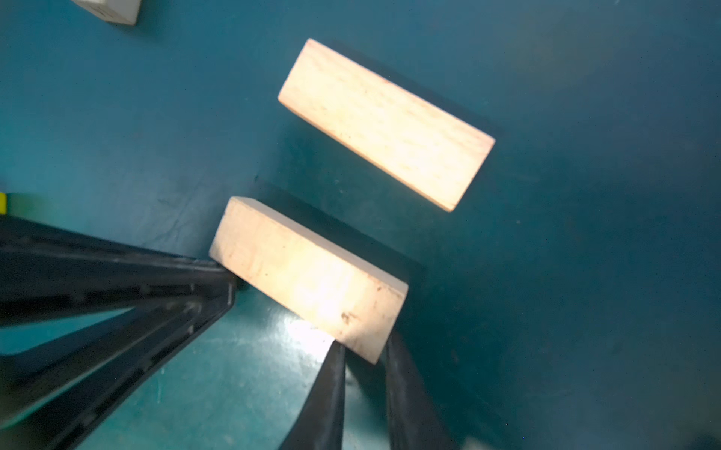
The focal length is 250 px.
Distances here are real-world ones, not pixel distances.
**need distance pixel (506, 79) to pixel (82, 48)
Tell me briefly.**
My estimate is 22.5 cm.

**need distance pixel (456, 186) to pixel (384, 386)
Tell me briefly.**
My estimate is 7.6 cm.

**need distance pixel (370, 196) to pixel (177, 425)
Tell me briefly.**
My estimate is 13.6 cm.

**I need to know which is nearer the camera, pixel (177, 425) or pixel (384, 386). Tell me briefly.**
The nearer one is pixel (384, 386).

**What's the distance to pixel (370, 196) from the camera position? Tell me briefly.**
The depth is 10.3 cm.

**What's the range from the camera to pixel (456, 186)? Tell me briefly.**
8.2 cm or so.

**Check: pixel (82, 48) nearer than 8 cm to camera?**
no

